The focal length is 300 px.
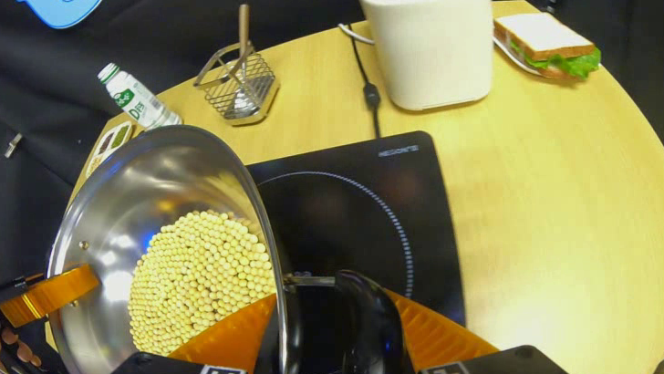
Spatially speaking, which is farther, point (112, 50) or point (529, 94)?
point (112, 50)

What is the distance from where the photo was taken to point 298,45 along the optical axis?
1.745 ft

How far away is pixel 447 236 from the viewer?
212 millimetres

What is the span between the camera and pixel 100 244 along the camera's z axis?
221 millimetres

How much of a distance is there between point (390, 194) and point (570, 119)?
248 mm

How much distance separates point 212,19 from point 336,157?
61.5cm

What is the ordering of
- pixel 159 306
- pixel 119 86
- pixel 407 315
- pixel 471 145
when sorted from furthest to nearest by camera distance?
pixel 119 86 → pixel 471 145 → pixel 159 306 → pixel 407 315

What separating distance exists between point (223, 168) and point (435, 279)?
0.172m

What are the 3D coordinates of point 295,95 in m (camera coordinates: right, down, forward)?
(-0.057, -0.160, 0.435)

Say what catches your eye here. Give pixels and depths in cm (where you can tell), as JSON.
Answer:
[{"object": "sandwich", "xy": [547, 46], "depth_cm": 25.8}, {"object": "white toaster", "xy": [422, 33], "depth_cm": 22.9}, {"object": "wire holder", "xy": [236, 84]}, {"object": "pot", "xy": [146, 188], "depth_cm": 22.1}, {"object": "black induction cooktop", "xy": [373, 197], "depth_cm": 24.9}]

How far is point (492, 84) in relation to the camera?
0.320 meters

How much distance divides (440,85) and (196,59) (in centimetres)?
67.8

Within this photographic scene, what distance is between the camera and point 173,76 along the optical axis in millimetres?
691

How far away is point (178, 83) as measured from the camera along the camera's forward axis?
2.349 ft

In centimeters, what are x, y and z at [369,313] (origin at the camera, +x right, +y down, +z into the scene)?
(1.5, 5.6, 10.4)

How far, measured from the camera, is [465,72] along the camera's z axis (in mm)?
269

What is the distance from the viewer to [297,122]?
0.397 m

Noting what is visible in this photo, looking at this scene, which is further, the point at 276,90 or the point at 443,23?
the point at 276,90
